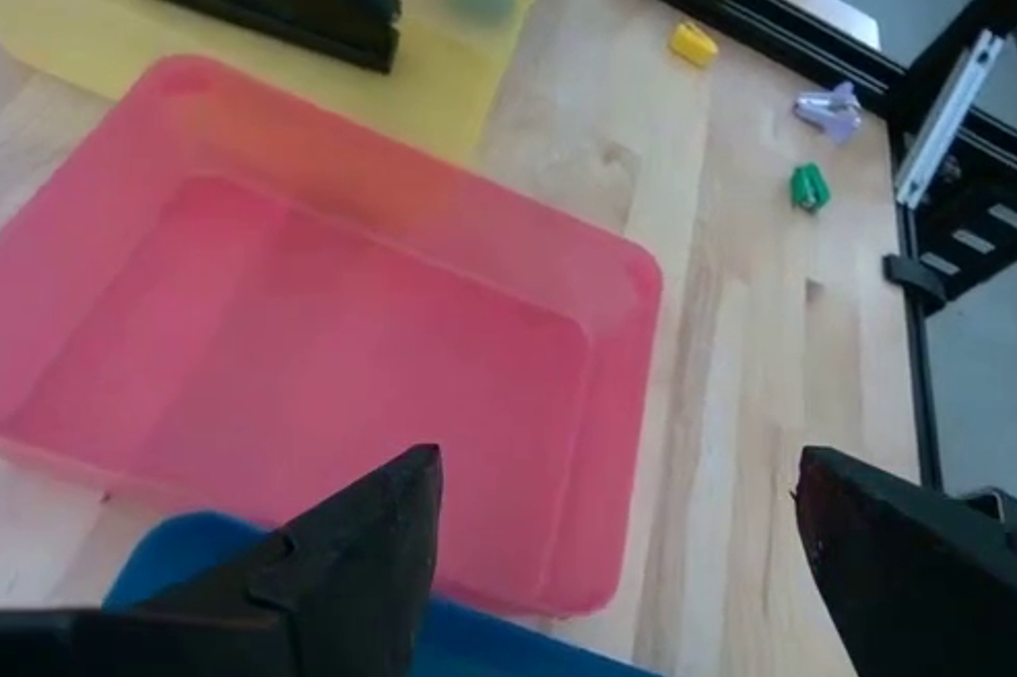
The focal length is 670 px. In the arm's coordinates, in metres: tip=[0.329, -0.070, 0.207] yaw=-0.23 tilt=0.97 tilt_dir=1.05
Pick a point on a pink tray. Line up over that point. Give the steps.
Pink tray: pixel (269, 302)
Spot straight below the gripper: (378, 649)
Error right in the image ≈ -0.076 m
Error up in the image ≈ 0.153 m
Image right, in the arm's axes = (cos(yaw), sin(yaw)) = (cos(-0.23), sin(-0.23)) = (0.974, -0.228)
Image up, in the arm's axes = (-sin(yaw), cos(yaw)) = (0.228, 0.974)
Move = error right × image right + error up × image up = -0.076 × (0.974, -0.228) + 0.153 × (0.228, 0.974) = (-0.039, 0.166) m
New position = tip + move = (0.329, -0.070) + (-0.039, 0.166) = (0.290, 0.096) m
Length of the move = √((-0.039)² + 0.166²) = 0.171 m
Already lined up (within 0.02 m)? 0.171 ≥ 0.02, so no
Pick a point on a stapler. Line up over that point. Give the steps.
Stapler: pixel (329, 11)
Spot straight below the gripper: (378, 649)
Error right in the image ≈ -0.084 m
Error up in the image ≈ 0.339 m
Image right, in the arm's axes = (cos(yaw), sin(yaw)) = (cos(-0.23), sin(-0.23)) = (0.974, -0.228)
Image up, in the arm's axes = (-sin(yaw), cos(yaw)) = (0.228, 0.974)
Move = error right × image right + error up × image up = -0.084 × (0.974, -0.228) + 0.339 × (0.228, 0.974) = (-0.005, 0.349) m
New position = tip + move = (0.329, -0.070) + (-0.005, 0.349) = (0.324, 0.279) m
Length of the move = √((-0.005)² + 0.349²) = 0.349 m
Already lined up (within 0.02 m)? 0.349 ≥ 0.02, so no
